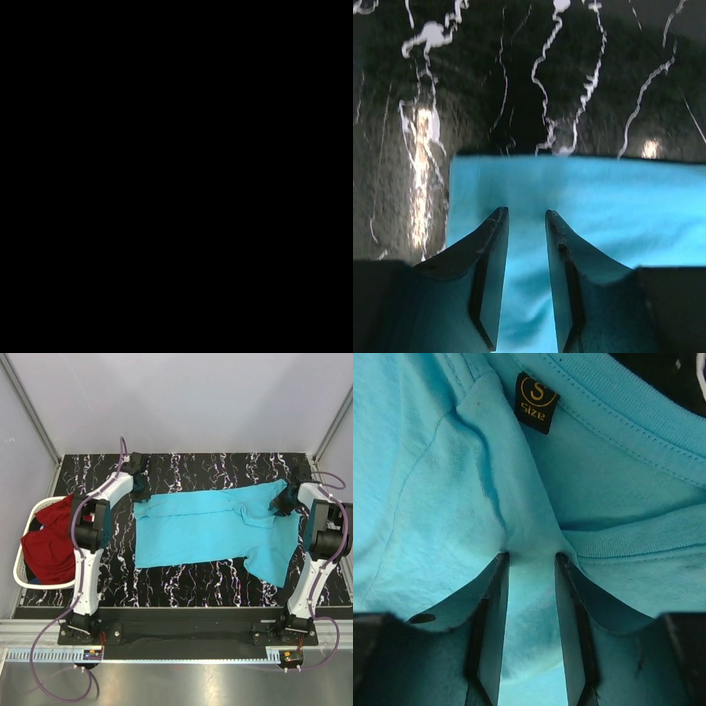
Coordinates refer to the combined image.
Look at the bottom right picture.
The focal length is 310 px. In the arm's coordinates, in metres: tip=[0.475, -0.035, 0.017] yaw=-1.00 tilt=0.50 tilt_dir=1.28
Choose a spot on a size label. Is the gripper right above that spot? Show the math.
Size label: pixel (537, 403)
Spot straight below the gripper: (532, 559)
Gap right in the picture ≈ 0.004 m
Gap up in the picture ≈ 0.072 m
Picture right, in the arm's axes = (cos(yaw), sin(yaw)) = (cos(-1.00), sin(-1.00)) = (0.540, -0.841)
Picture up, in the arm's axes = (-sin(yaw), cos(yaw)) = (0.841, 0.540)
Move = gap right × picture right + gap up × picture up = 0.004 × (0.540, -0.841) + 0.072 × (0.841, 0.540) = (0.063, 0.036) m
Target = tip + move = (0.475, -0.035) + (0.063, 0.036) = (0.538, 0.001) m
Length of the move = √(0.063² + 0.036²) = 0.073 m
Lined up (within 0.02 m)? 0.073 ≥ 0.02, so no
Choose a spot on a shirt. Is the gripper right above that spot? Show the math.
Shirt: pixel (399, 448)
Spot straight below the gripper: (532, 559)
Gap right in the picture ≈ -0.068 m
Gap up in the picture ≈ 0.050 m
Picture right, in the arm's axes = (cos(yaw), sin(yaw)) = (cos(-1.00), sin(-1.00)) = (0.540, -0.841)
Picture up, in the arm's axes = (-sin(yaw), cos(yaw)) = (0.841, 0.540)
Move = gap right × picture right + gap up × picture up = -0.068 × (0.540, -0.841) + 0.050 × (0.841, 0.540) = (0.005, 0.084) m
Target = tip + move = (0.475, -0.035) + (0.005, 0.084) = (0.480, 0.049) m
Length of the move = √(0.005² + 0.084²) = 0.084 m
Lined up (within 0.02 m)? 0.084 ≥ 0.02, so no
